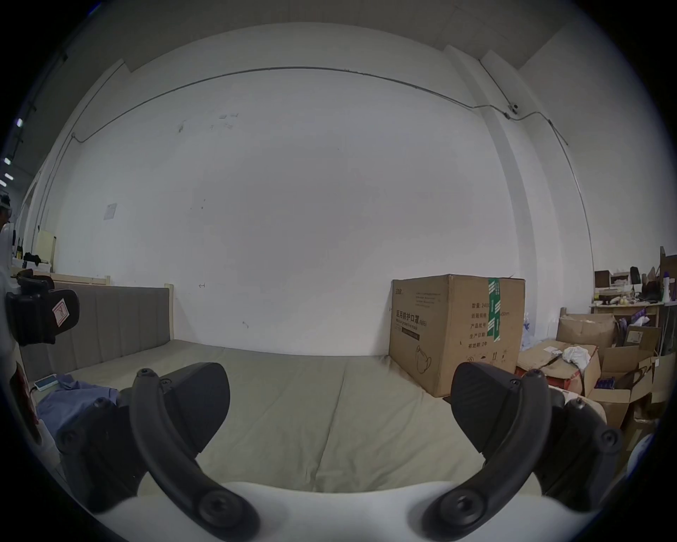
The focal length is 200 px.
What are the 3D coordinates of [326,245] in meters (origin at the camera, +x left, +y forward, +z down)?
(0.075, 1.244, -0.162)

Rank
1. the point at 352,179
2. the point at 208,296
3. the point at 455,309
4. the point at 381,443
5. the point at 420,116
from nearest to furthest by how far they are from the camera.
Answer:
the point at 381,443 → the point at 455,309 → the point at 208,296 → the point at 352,179 → the point at 420,116

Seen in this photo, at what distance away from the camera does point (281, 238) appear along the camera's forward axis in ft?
3.99

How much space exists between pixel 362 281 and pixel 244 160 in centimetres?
121.9

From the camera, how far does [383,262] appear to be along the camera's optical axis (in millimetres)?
1280

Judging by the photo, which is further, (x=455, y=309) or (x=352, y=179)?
(x=352, y=179)

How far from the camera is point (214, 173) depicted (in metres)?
1.19

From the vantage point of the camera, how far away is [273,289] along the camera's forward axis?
1185mm

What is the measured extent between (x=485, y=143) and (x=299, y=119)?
6.471ft

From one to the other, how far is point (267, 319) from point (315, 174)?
1.01m

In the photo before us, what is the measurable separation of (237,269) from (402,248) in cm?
108.6

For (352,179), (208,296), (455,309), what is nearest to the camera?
(455,309)

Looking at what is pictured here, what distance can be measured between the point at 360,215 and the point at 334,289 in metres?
0.51

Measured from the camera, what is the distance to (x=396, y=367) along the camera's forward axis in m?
0.99

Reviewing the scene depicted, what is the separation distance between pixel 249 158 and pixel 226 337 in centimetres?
126.8

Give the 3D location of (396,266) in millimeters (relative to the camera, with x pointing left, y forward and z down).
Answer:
(-388, 1289, -33)

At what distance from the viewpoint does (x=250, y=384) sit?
68.4 centimetres

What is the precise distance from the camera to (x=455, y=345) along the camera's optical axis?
0.66 metres

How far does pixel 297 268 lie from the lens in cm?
121.2

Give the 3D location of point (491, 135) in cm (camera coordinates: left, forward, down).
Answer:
(-186.3, 158.0, -165.0)

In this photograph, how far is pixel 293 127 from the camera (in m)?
1.29

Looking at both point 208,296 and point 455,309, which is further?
point 208,296

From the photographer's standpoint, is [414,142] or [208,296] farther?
[414,142]
